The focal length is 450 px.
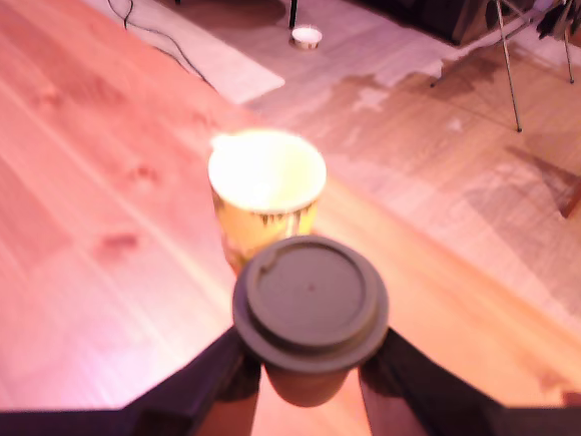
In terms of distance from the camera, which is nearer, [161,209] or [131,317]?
[131,317]

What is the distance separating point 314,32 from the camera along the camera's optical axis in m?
2.127

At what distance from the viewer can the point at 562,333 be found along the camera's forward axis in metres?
0.340

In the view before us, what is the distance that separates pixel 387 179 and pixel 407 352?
1.481m

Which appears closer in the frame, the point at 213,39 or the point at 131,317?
the point at 131,317

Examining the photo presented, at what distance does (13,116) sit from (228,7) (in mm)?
2093

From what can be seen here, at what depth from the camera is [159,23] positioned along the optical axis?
212.1 centimetres

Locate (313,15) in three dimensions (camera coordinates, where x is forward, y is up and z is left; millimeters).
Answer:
(2348, 1045, -116)

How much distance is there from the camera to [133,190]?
40.0cm

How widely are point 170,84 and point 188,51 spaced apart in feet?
5.226

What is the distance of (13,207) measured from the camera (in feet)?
1.232

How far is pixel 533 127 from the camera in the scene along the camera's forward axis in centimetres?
184.8

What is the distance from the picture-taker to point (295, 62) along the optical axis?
6.556ft

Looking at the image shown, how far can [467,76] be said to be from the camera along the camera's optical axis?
2082mm

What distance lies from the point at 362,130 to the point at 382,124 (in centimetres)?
10.1

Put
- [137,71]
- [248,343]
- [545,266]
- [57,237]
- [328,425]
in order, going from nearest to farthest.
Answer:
1. [248,343]
2. [328,425]
3. [57,237]
4. [137,71]
5. [545,266]

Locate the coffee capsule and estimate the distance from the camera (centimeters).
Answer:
[311,301], 9.6 centimeters

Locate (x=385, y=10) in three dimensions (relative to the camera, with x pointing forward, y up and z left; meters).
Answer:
(2.440, 1.111, -0.506)
